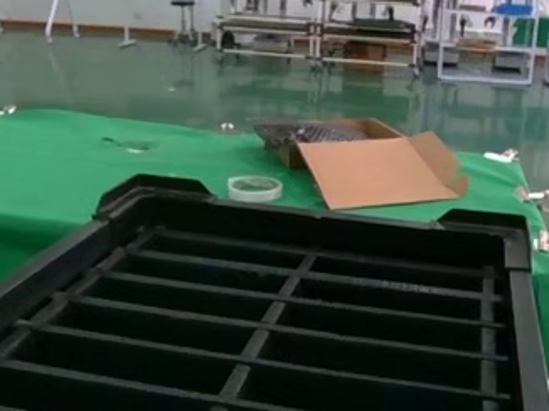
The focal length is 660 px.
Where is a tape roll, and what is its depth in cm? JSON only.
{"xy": [253, 189], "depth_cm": 108.8}
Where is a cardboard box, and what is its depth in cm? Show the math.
Location: (384, 170)
Endpoints: (313, 177), (459, 164)
Size in pixels = √((459 - 313)² + (177 - 164)²) = 147 px
Actual size ≈ 24.6 cm
Depth = focal length · actual size / size in pixels = 660 · 24.6 / 147 = 110.4 cm
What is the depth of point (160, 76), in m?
5.591
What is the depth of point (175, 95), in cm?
500.9
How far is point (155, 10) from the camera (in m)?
7.184
